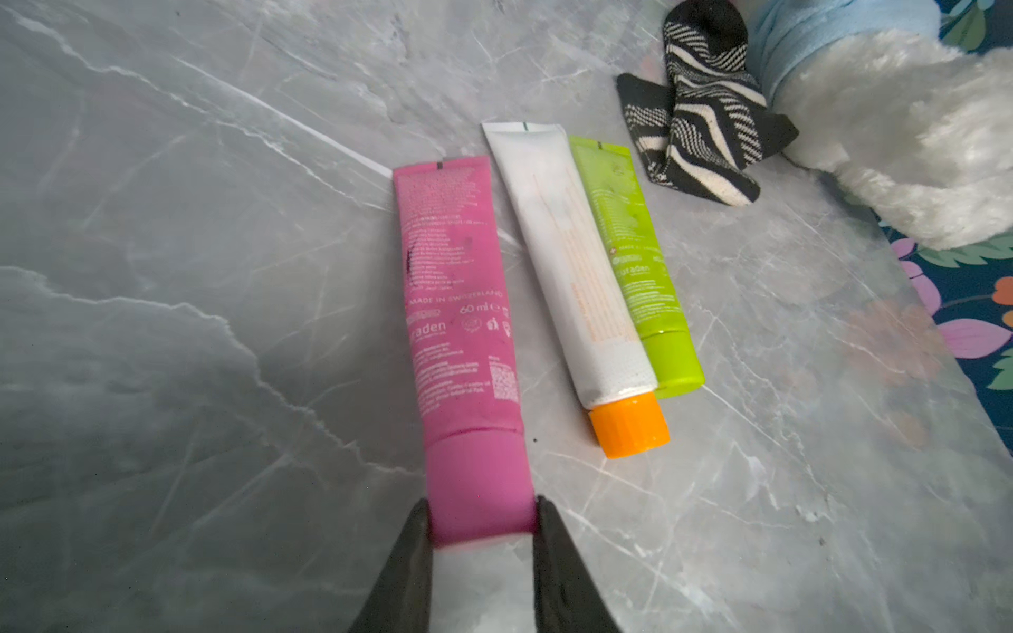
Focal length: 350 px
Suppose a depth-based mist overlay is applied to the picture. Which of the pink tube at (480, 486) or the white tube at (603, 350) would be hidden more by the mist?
the white tube
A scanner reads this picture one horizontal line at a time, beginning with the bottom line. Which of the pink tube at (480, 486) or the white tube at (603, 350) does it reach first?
the pink tube
